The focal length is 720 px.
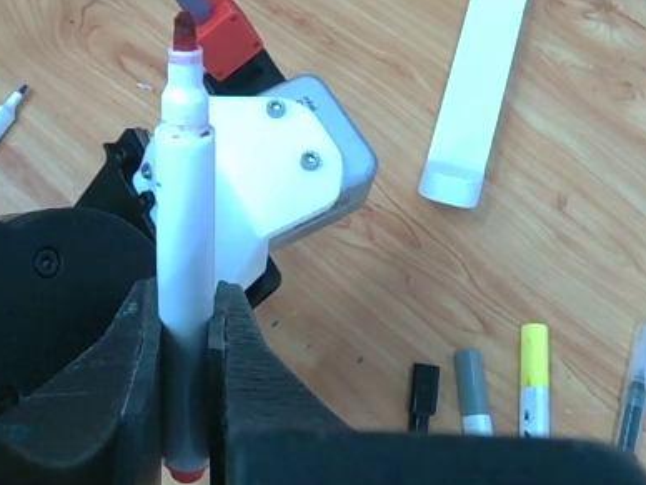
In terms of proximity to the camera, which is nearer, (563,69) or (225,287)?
(225,287)

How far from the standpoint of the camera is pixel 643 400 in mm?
354

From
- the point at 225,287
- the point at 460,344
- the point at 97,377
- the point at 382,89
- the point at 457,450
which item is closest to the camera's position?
the point at 457,450

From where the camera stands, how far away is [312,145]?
0.208 meters

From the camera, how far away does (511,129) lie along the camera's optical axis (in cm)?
40.2

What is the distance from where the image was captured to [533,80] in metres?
0.410

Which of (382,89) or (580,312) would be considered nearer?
(580,312)

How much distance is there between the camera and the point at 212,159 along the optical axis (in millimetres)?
102

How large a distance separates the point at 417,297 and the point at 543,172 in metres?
0.096

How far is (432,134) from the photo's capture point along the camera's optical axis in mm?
400

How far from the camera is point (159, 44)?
41.6 cm

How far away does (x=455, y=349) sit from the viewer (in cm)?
36.6

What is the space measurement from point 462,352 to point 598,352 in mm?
65

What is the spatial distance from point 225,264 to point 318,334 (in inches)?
6.95

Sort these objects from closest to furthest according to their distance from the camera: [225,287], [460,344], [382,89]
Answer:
[225,287] < [460,344] < [382,89]

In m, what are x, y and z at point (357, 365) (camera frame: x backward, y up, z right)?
(-0.362, -0.060, 0.015)

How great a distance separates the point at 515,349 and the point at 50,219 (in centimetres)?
28.0

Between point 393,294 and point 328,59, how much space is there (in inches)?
5.56

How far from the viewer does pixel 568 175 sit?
394 mm

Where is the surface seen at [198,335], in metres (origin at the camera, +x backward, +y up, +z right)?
(-0.114, -0.015, -0.020)

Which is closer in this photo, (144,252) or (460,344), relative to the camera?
(144,252)

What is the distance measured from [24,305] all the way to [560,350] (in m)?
0.295

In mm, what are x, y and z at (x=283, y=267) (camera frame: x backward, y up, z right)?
(-376, -13, -21)
